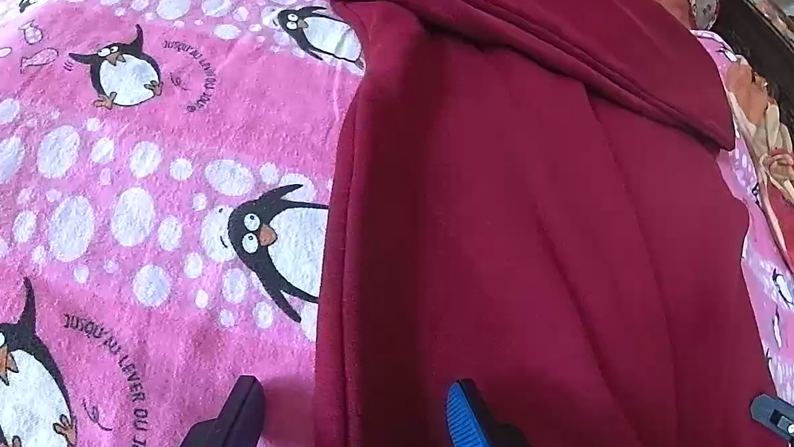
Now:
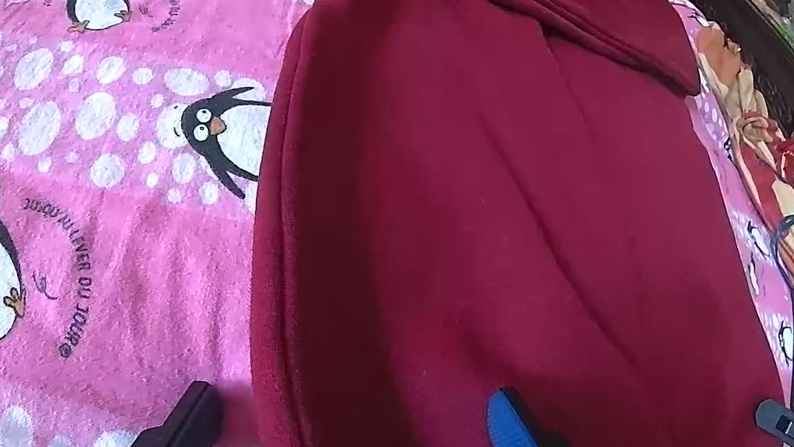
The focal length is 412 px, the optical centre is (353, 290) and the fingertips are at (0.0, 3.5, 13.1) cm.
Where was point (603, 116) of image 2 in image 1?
[645, 189]
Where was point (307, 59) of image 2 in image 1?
[363, 150]
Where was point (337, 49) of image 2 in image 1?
[390, 134]
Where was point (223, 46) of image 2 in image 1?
[267, 131]
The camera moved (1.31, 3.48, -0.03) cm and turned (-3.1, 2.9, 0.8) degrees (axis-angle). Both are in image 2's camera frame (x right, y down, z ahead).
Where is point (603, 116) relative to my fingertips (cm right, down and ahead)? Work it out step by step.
Same point in image 1: (645, 189)
Lens distortion: too large to triangulate
Estimated depth ≈ 21.3 cm
Right of the camera ≈ 16.2 cm
Down from the camera ≈ -11.3 cm
Offset = (right, down, depth) − fingertips = (16.2, -11.3, 21.3) − (0.0, 3.5, 13.1) = (16.2, -14.8, 8.2) cm
Is that point where the fingertips would close? no
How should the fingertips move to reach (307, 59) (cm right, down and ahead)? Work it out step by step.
Same point in image 1: (363, 150)
Lens distortion: too large to triangulate
Estimated depth ≈ 13.6 cm
Right of the camera ≈ -1.7 cm
Down from the camera ≈ -8.7 cm
Offset = (right, down, depth) − fingertips = (-1.7, -8.7, 13.6) − (0.0, 3.5, 13.1) = (-1.7, -12.2, 0.5) cm
Is that point where the fingertips would close? no
